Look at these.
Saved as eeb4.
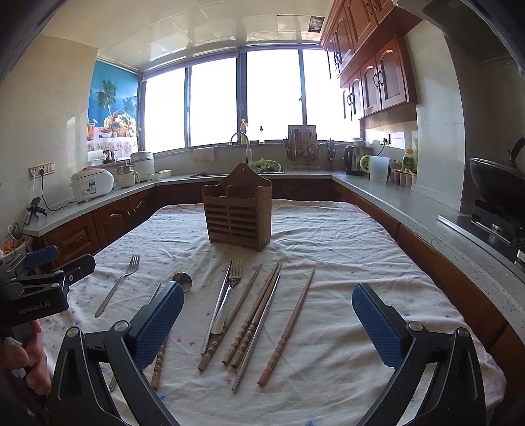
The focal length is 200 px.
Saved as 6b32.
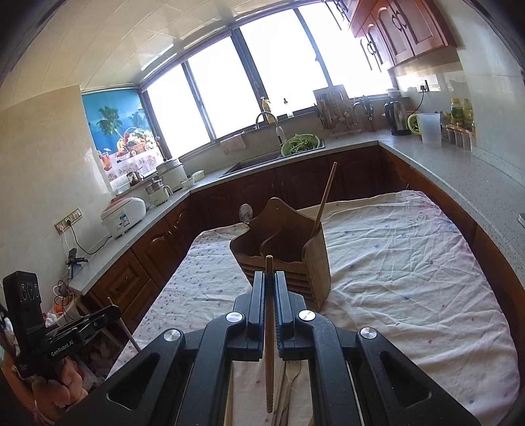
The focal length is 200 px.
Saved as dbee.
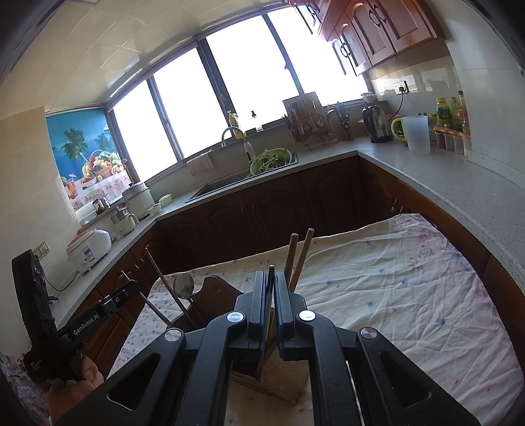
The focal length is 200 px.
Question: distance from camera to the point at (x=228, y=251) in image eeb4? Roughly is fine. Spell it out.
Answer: forty-four centimetres

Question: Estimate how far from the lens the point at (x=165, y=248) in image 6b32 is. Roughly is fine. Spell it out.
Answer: one hundred twenty-two centimetres

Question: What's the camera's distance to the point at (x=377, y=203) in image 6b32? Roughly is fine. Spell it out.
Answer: fifty-two centimetres

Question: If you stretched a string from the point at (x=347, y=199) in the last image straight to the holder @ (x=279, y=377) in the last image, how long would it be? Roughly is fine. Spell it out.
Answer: one hundred twelve centimetres

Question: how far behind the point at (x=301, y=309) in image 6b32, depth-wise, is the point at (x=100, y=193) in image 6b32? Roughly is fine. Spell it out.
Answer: one hundred fifteen centimetres

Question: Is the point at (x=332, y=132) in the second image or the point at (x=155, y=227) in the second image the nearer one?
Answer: the point at (x=155, y=227) in the second image

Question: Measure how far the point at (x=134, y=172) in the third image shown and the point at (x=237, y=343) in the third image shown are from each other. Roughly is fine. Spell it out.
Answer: two hundred fifty centimetres

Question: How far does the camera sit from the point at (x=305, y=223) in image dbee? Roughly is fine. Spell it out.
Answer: one hundred twenty-four centimetres

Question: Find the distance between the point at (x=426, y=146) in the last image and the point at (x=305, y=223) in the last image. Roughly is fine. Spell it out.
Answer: eighty-three centimetres

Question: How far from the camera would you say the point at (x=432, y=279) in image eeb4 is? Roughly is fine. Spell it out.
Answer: thirty-three centimetres

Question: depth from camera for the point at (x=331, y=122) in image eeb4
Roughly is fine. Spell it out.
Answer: one hundred eighty-eight centimetres

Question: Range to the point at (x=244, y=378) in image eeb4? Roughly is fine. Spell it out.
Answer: sixteen centimetres

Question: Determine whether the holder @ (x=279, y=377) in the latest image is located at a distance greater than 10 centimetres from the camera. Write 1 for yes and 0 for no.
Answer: 1

